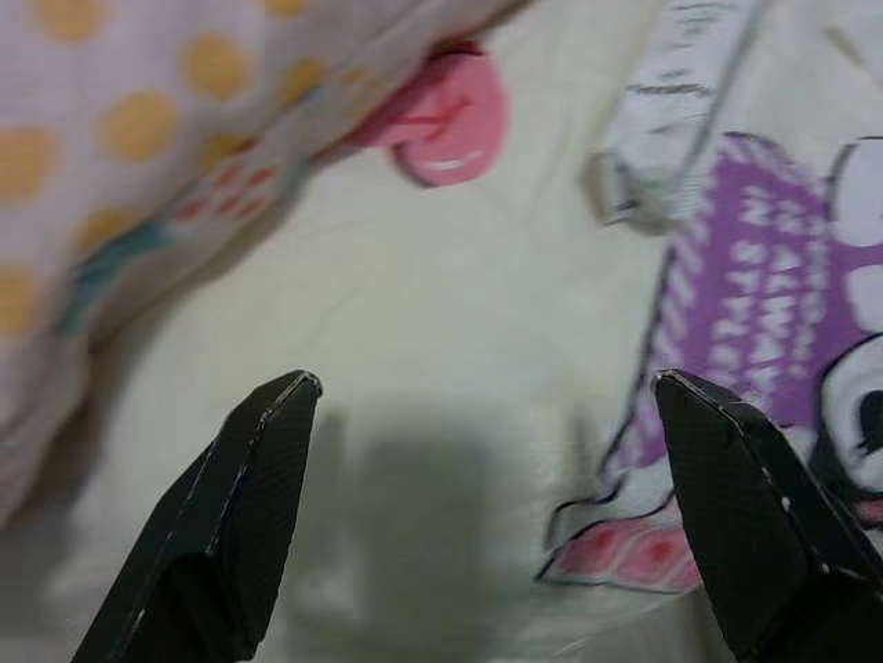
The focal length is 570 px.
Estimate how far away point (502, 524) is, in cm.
18.2
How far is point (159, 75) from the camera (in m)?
0.124
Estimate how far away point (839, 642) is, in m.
0.065
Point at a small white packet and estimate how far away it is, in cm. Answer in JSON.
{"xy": [669, 102], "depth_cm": 18.4}
